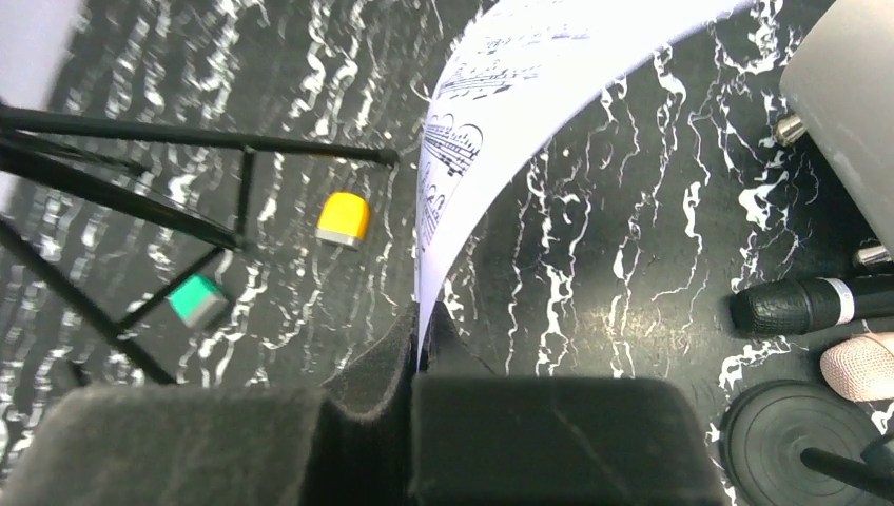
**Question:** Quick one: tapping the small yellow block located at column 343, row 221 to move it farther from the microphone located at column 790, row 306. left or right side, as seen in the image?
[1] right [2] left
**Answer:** [1] right

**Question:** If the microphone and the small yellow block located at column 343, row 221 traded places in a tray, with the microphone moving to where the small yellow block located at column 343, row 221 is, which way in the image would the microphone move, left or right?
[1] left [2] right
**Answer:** [1] left

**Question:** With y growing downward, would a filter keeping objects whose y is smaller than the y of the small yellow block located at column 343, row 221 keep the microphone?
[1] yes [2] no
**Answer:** [2] no

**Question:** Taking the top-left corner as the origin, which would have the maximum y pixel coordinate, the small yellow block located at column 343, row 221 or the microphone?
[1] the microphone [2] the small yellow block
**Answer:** [1] the microphone

